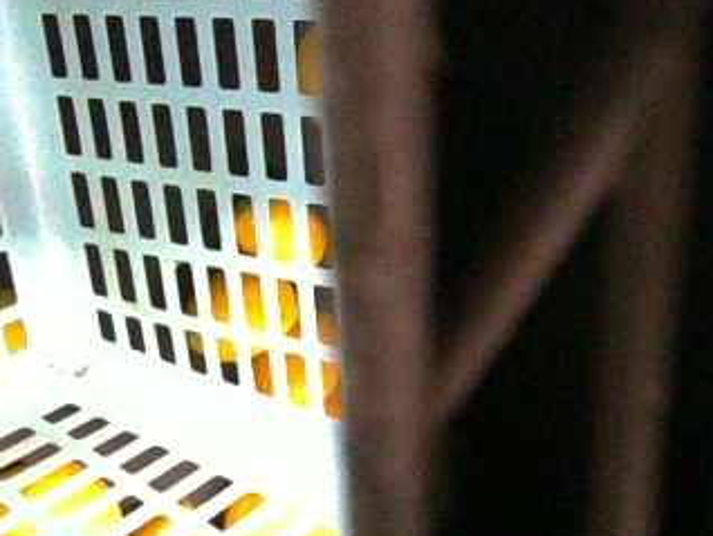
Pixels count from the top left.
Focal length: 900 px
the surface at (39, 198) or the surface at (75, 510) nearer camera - The surface at (75, 510).
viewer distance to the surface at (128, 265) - 0.334m.
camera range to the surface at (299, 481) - 0.293m.
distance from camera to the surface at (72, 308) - 0.352m.
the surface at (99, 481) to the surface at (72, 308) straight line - 0.076m.
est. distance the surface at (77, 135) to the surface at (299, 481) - 0.145m.
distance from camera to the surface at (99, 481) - 0.306m.
